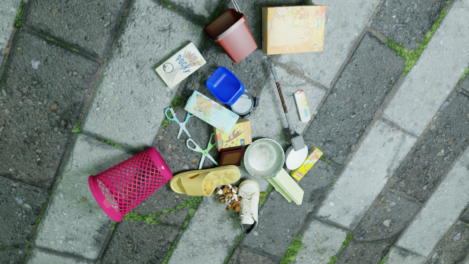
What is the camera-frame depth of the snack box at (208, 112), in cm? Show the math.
Edge pixels: (188, 99), (234, 125)
True span parallel to the image plane ~ 17.8 cm
Span in pixels = sqrt((234 - 188)**2 + (125 - 99)**2) = 53 px
Focal length ~ 340 px
Distance = focal length * true span / span in pixels = 340 * 17.8 / 53 = 114.2 cm
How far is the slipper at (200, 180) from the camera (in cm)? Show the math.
Edge pixels: (170, 187), (240, 177)
True span parallel to the image plane ~ 26.1 cm
Span in pixels = sqrt((240 - 170)**2 + (187 - 177)**2) = 71 px
Distance = focal length * true span / span in pixels = 340 * 26.1 / 71 = 125.0 cm
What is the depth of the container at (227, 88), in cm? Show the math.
Edge pixels: (211, 74), (238, 98)
True span parallel to the image plane ~ 11.9 cm
Span in pixels = sqrt((238 - 211)**2 + (98 - 74)**2) = 36 px
Distance = focal length * true span / span in pixels = 340 * 11.9 / 36 = 112.4 cm
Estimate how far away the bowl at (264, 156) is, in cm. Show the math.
Edge pixels: (243, 158), (284, 158)
True span parallel to the image plane ~ 15.5 cm
Span in pixels = 284 - 243 = 41 px
Distance = focal length * true span / span in pixels = 340 * 15.5 / 41 = 128.5 cm
